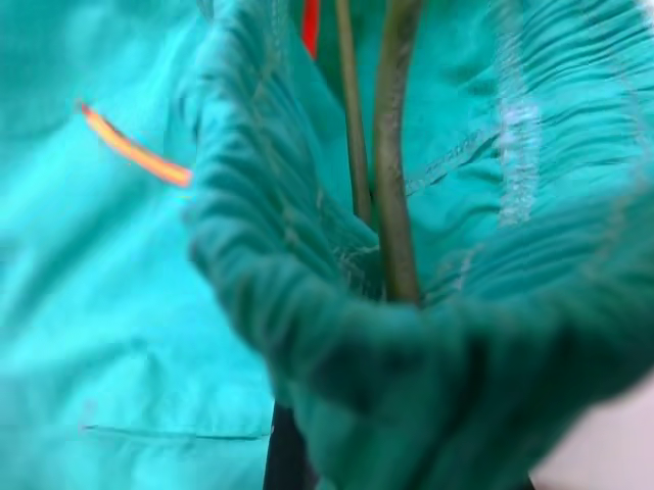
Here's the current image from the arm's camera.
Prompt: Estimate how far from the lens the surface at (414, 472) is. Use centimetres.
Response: The range from the camera to the surface at (414, 472) is 6.8 centimeters.

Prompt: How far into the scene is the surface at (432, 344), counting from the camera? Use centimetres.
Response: The surface at (432, 344) lies at roughly 8.4 centimeters from the camera.

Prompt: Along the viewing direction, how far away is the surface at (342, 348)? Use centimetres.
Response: The range from the camera to the surface at (342, 348) is 7.8 centimeters.

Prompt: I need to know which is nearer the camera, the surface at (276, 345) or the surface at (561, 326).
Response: Comparing how far the surface at (276, 345) and the surface at (561, 326) are from the camera, the nearer is the surface at (276, 345).

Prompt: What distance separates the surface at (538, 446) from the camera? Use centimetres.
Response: The distance from the camera to the surface at (538, 446) is 8.1 centimeters.

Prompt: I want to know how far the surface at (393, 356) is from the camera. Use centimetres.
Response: Judging by eye, the surface at (393, 356) is 8.2 centimeters from the camera.

